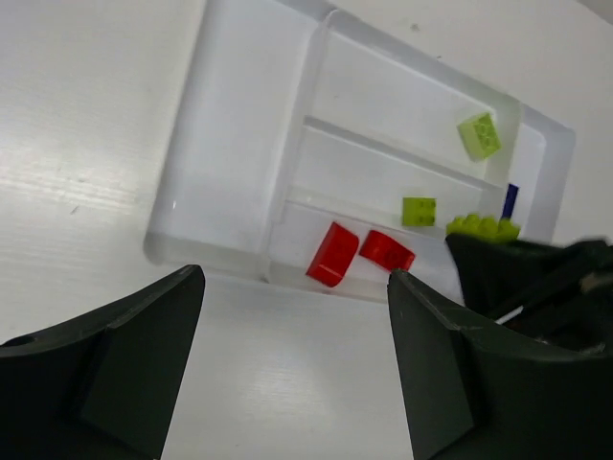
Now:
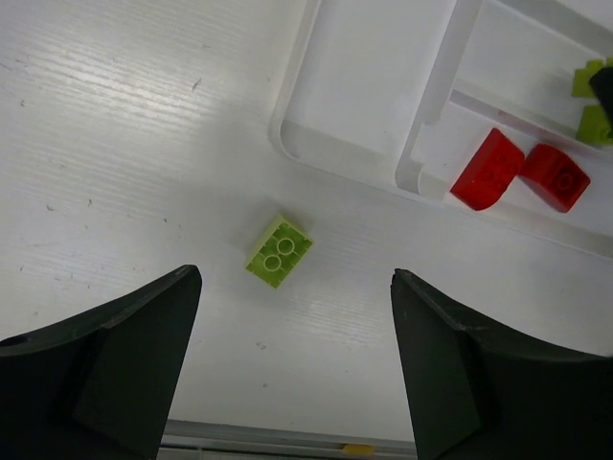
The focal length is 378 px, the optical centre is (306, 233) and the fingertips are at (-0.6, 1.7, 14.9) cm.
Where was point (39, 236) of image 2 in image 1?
out of view
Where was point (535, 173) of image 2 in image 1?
[371, 253]
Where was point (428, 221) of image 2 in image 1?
[291, 300]
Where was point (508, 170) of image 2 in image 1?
[348, 252]
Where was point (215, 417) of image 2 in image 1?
out of view
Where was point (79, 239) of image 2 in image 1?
out of view
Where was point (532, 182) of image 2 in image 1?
[369, 260]
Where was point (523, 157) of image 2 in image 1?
[359, 241]
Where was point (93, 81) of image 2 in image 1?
out of view
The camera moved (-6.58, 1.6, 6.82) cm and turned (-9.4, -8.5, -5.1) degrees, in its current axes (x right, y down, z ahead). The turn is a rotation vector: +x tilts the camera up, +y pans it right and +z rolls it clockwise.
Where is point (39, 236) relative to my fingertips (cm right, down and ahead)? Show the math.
Same point in image 1: out of view, so can't triangulate
Depth by eye ≈ 26.0 cm
Right of the camera ≈ -18.6 cm
Down from the camera ≈ 0.2 cm
From the fingertips = (right, down, depth) - fingertips = (-18.6, 0.2, 26.0) - (-0.6, 1.7, 14.9) = (-18.0, -1.5, 11.1) cm
Would the fingertips close on that exact spot? no
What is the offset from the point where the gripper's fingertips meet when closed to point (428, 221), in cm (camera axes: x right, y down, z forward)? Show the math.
Same point in image 1: (291, 300)
Lens distortion: small
Without the rotation = (291, 300) rotated by (9.4, 8.5, 5.1) degrees = (344, 238)
Disparity in x = 344 - 428 = -84 px
Pixels from centre = 344 - 306 = 38 px
Depth = (focal length · move right - pixels from centre · move ahead) / disparity = (378 · (-6.58) - 38 · 6.82) / (-84) = (-2487.24 - 259.16) / (-84) = -2746.4 / (-84) = 32.7 cm
Right of the camera = (x - centre x) · depth / focal length = (428 - 306) · 32.7 / 378 = 10.6 cm
Down from the camera = (y - centre y) · depth / focal length = (221 - 233) · 32.7 / 378 = -1.0 cm
From the fingertips = (right, down, depth) - fingertips = (10.6, -1.0, 32.7) - (-0.6, 1.7, 14.9) = (11.2, -2.7, 17.8) cm
Would the fingertips close on that exact spot? no
